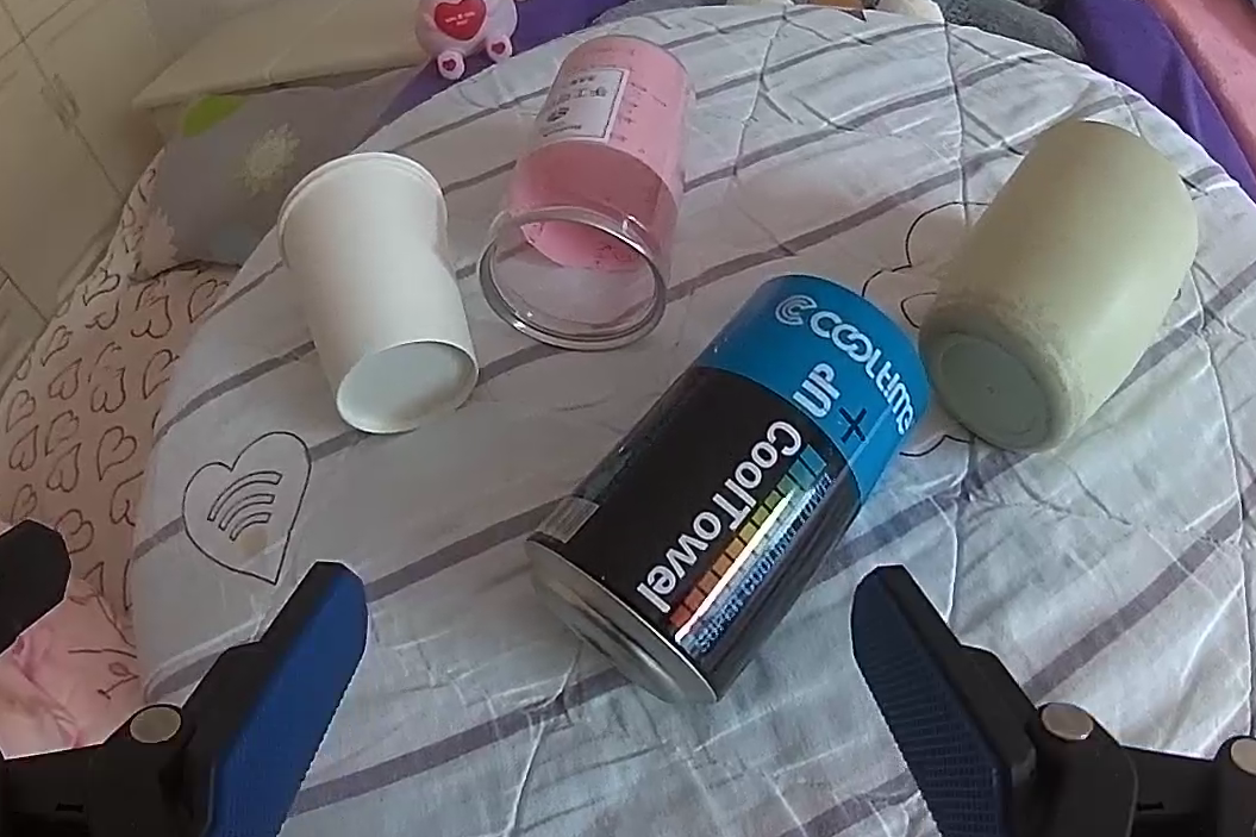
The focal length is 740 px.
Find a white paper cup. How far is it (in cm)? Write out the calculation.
Location: (364, 225)
Opposite edges: (307, 316), (450, 268)
Size in pixels = √((450 − 307)² + (316 − 268)²) = 151 px
Physical size ≈ 5.5 cm
Distance = focal length × physical size / size in pixels = 740 × 5.5 / 151 = 27.0 cm
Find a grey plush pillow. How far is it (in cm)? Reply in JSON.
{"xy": [238, 150], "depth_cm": 104.7}
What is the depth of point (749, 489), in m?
0.166
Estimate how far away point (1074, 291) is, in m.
0.180
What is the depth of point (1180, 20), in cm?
64.0
